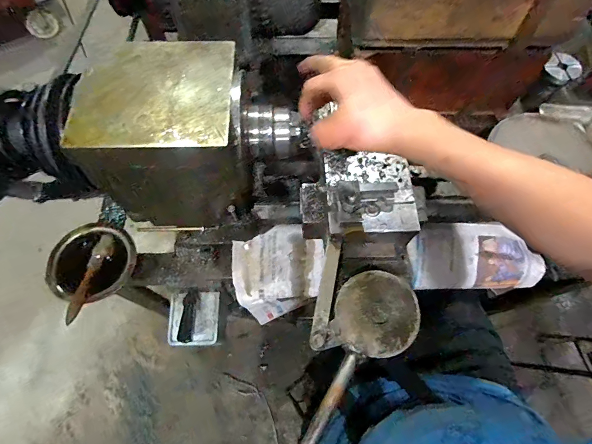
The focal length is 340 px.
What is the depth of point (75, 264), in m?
0.54
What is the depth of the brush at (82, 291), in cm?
54.9
